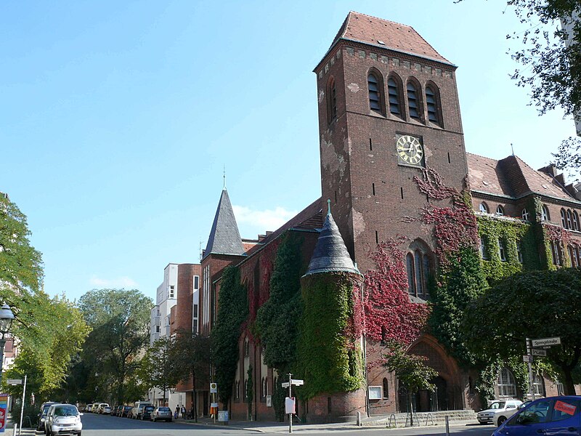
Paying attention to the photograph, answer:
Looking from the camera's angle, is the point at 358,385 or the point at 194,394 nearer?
the point at 358,385

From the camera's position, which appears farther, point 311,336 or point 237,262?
point 237,262

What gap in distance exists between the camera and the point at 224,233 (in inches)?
2389

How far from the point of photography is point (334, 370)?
33.7 m

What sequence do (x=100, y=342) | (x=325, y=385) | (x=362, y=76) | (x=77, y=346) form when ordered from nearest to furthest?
(x=325, y=385)
(x=362, y=76)
(x=77, y=346)
(x=100, y=342)

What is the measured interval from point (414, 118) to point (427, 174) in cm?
476

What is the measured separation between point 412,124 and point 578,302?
2164cm

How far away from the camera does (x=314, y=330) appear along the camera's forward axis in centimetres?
3516

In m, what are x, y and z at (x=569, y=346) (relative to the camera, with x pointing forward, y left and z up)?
(24.64, -11.52, -5.30)

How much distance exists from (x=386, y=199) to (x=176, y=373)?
23.6m

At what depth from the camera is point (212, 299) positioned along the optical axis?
5744 centimetres

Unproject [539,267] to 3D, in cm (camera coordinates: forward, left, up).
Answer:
(4584, -1915, -377)

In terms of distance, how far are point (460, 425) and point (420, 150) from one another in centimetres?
1986

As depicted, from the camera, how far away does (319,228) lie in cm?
4319

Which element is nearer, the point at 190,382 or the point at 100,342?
the point at 190,382

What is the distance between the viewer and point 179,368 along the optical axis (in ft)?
164

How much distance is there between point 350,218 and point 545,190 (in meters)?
21.0

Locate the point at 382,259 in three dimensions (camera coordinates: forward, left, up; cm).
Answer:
(3875, -598, -272)

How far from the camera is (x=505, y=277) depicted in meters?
28.9

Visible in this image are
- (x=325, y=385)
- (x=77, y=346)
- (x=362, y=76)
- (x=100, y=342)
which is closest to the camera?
(x=325, y=385)

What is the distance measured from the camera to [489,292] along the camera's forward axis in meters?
27.7

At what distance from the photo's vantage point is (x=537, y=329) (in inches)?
981

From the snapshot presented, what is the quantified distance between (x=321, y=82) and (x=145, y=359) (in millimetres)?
33851
